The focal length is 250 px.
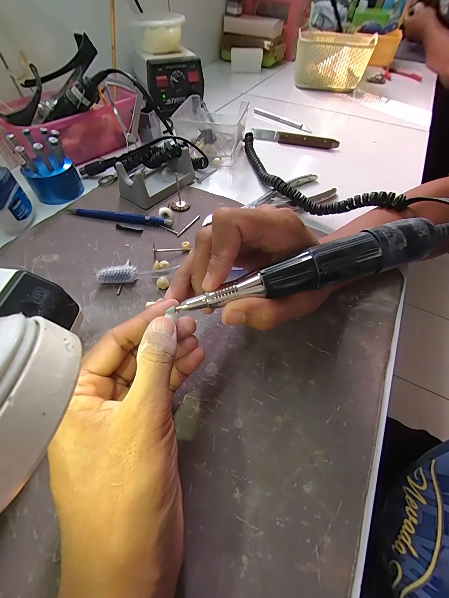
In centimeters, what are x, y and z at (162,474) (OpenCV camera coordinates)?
(-2.6, 7.4, 10.5)

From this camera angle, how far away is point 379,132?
528 millimetres

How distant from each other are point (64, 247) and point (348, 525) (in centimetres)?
34.1

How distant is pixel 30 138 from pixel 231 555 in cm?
44.7

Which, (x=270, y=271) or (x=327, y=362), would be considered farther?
(x=327, y=362)

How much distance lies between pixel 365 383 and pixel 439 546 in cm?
15.9

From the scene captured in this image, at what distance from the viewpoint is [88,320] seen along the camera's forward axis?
0.734ft

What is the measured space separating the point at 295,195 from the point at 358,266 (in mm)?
205

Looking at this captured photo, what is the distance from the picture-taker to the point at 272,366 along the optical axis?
0.203 m

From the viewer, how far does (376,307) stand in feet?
0.783

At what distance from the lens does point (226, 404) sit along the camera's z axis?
0.185 meters

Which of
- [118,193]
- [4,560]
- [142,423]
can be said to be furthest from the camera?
[118,193]

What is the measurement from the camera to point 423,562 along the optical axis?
0.691 ft

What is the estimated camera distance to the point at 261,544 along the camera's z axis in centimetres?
14.2

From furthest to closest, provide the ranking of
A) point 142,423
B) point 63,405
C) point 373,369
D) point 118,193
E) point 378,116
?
1. point 378,116
2. point 118,193
3. point 373,369
4. point 142,423
5. point 63,405

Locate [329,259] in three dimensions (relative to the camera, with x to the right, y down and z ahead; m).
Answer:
(0.061, -0.023, 0.146)

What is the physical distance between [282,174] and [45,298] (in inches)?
19.15

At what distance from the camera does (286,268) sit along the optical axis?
14.8cm

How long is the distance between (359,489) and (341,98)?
76.5 centimetres

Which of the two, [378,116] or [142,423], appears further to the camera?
[378,116]

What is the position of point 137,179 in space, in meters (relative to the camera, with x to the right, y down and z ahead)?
(-0.104, -0.144, 0.300)

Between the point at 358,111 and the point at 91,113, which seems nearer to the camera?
the point at 91,113

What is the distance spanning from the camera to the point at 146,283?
24.9 cm
